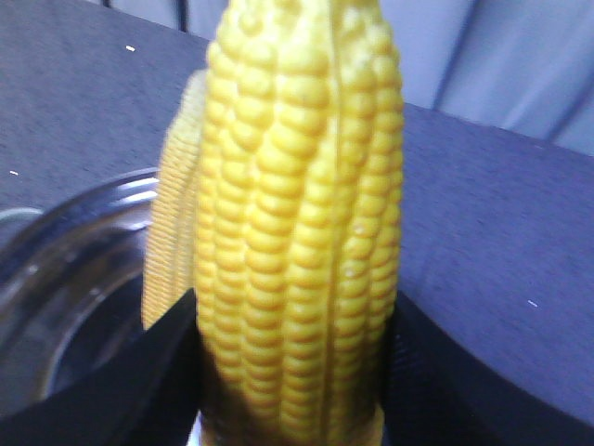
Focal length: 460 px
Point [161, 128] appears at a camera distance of 52.0 centimetres.
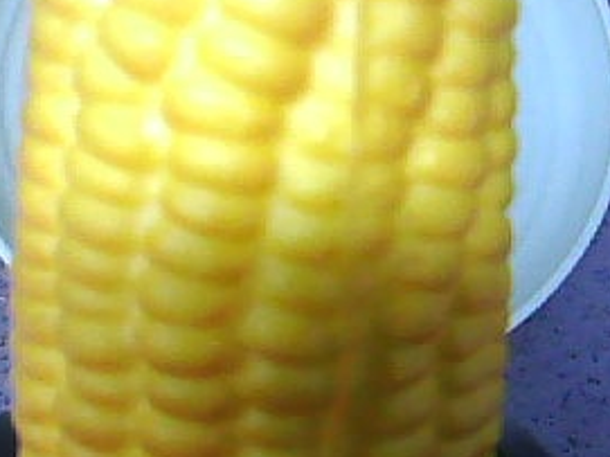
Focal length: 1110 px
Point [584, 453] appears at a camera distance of 31.7 centimetres.
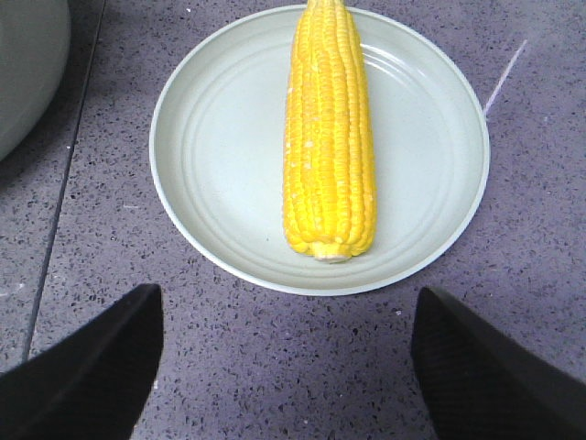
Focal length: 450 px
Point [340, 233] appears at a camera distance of 22.3 centimetres.
